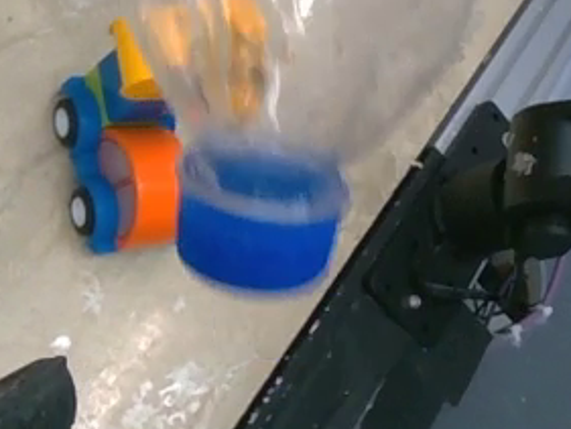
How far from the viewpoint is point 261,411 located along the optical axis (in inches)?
20.27

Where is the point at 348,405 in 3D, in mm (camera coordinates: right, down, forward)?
(41, 120, 546)

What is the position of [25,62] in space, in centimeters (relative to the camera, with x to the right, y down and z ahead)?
(-13.6, -8.1, 48.1)

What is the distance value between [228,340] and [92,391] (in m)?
0.086

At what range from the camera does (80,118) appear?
461 mm

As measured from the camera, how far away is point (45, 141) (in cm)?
47.8

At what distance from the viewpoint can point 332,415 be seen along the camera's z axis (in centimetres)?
53.9

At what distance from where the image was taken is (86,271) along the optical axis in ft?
1.564

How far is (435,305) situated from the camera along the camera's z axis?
59.3cm

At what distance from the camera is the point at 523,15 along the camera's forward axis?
72.7 centimetres

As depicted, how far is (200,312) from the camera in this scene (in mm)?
509

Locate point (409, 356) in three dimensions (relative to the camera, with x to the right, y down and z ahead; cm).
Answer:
(8.4, 9.5, 57.8)

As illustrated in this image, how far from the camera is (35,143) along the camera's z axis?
1.557 feet

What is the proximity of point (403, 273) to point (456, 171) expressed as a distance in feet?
0.312
